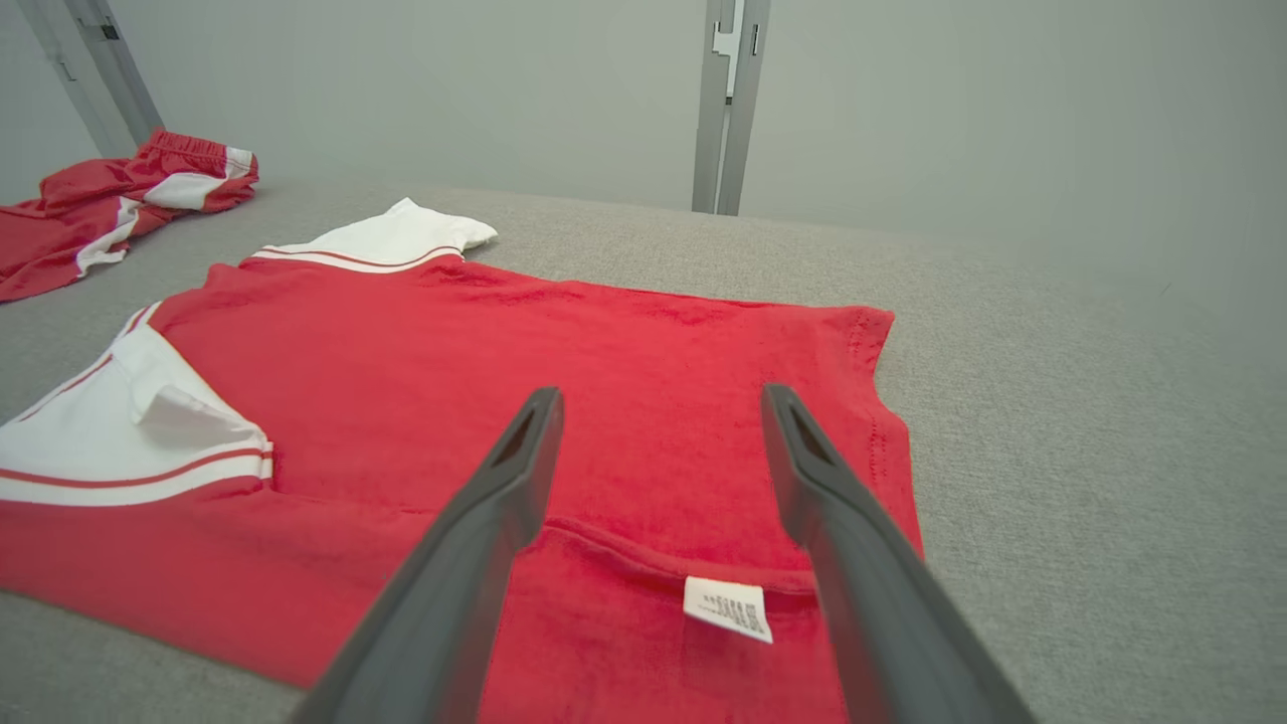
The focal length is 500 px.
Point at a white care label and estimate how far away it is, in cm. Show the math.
Location: (727, 608)
Edges: (685, 588), (765, 615)
Size in the image = √((765 - 685)² + (615 - 588)²) = 84 px
True size ≈ 2.6 cm
Distance = focal length · true size / size in the image = 500 · 2.6 / 84 = 15.5 cm
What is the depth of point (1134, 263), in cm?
69.4
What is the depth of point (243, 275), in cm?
31.8
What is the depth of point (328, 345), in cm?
28.0
